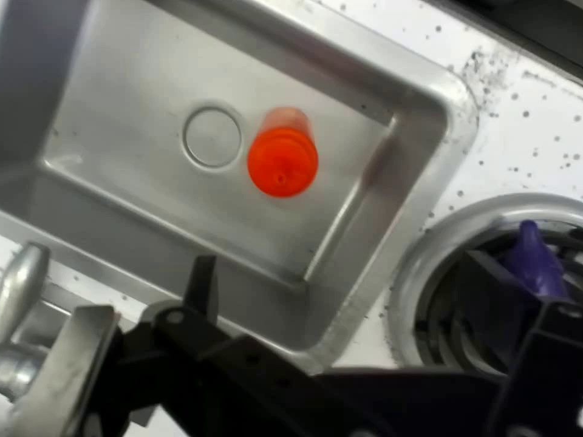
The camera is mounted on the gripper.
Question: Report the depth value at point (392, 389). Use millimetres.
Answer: ~92 mm

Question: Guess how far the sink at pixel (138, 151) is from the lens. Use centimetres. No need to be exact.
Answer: ~29 cm

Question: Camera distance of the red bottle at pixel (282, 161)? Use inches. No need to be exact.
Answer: ~8 in

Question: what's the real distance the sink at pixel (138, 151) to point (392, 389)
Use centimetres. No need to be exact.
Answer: ~25 cm

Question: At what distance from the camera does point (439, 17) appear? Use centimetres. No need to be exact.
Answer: ~21 cm

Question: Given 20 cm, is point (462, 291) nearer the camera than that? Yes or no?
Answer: yes

